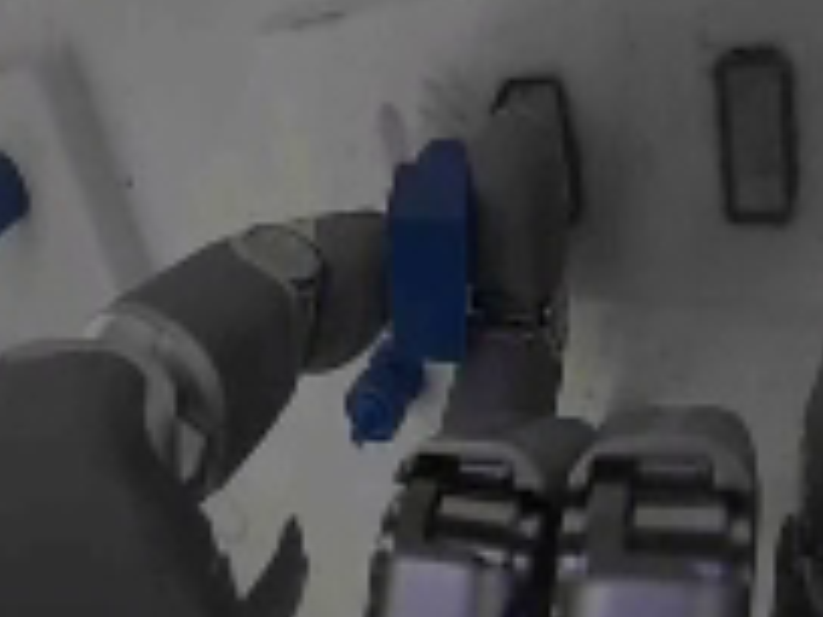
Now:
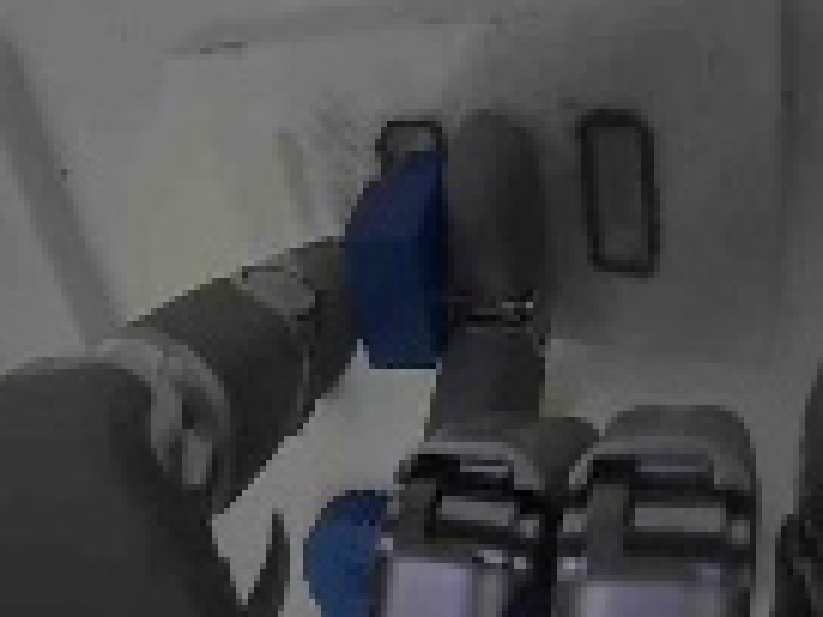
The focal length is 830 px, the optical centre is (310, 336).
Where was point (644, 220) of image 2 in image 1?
[783, 164]
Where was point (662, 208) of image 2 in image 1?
[802, 150]
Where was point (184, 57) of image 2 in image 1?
[276, 33]
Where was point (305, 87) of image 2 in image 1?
[413, 53]
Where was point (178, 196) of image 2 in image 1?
[257, 196]
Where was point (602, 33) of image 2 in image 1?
out of view
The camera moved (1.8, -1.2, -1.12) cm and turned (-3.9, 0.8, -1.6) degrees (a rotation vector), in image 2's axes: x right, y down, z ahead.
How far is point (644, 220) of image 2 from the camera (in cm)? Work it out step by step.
Same point in image 1: (783, 164)
Lens distortion: too large to triangulate
Estimated depth ≈ 12.3 cm
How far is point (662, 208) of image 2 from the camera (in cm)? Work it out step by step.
Same point in image 1: (802, 150)
Lens distortion: too large to triangulate
Estimated depth ≈ 12.0 cm
